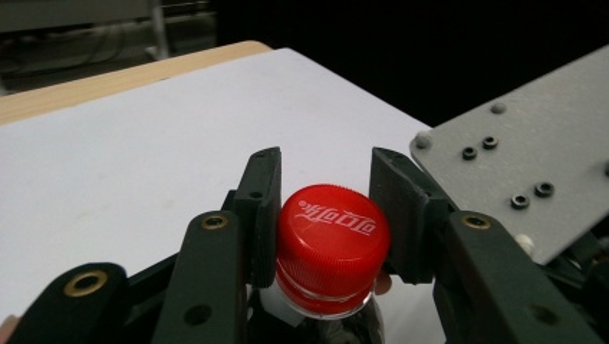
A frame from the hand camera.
Report the depth value at point x=81, y=240. Answer in a sentence. The distance from the camera to point x=81, y=240 is 0.276m.
Report the depth value at point x=404, y=138. Answer in a sentence. The distance from the camera to point x=404, y=138 is 0.474m.
Report the depth value at point x=46, y=254. Answer in a sentence. The distance from the camera to point x=46, y=254 is 0.262m.
Report the depth value at point x=335, y=115. Answer in a sentence. The distance from the camera to point x=335, y=115 is 0.487m.
Report the depth value at point x=601, y=214. Answer in a sentence. The distance from the camera to point x=601, y=214 is 0.079m.
